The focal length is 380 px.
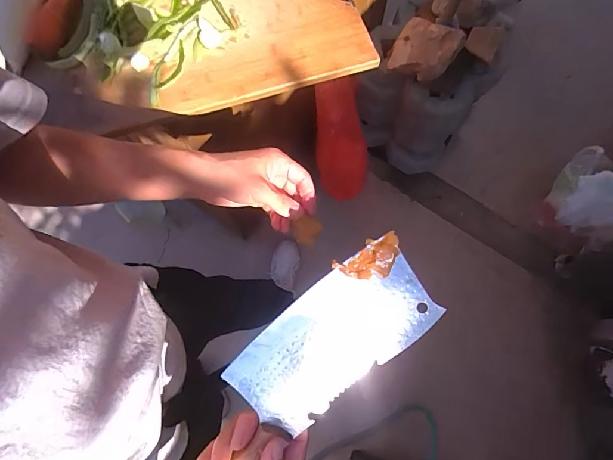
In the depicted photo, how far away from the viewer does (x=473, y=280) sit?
1.29m

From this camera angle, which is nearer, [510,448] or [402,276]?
[402,276]

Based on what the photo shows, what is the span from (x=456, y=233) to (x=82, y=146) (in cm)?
118.2

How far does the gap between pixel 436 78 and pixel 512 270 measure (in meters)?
0.70

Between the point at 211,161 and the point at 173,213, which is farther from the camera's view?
the point at 173,213

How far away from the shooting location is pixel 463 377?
132.4 cm

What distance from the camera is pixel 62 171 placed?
384 millimetres

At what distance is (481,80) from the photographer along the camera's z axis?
1.12m

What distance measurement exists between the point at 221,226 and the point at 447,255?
782 mm

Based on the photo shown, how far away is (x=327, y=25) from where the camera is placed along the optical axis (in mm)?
611

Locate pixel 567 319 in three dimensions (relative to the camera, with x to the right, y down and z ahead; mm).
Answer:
(845, 288, 1221)

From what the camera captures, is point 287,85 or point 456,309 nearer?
point 287,85

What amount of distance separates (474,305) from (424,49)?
2.775ft

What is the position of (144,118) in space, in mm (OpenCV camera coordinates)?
(-251, -172, 583)

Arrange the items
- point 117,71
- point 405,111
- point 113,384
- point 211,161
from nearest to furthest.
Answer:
1. point 113,384
2. point 211,161
3. point 117,71
4. point 405,111

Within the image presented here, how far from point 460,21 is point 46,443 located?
1.26 metres

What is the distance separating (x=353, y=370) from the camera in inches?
12.89

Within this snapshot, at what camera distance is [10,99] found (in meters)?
0.31

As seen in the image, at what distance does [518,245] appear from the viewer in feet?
4.32

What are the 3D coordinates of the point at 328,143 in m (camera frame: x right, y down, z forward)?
(0.061, -0.240, 1.051)

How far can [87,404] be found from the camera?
278 mm

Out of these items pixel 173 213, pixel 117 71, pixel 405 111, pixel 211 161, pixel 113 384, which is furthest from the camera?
pixel 173 213

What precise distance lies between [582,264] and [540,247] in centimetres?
12.5
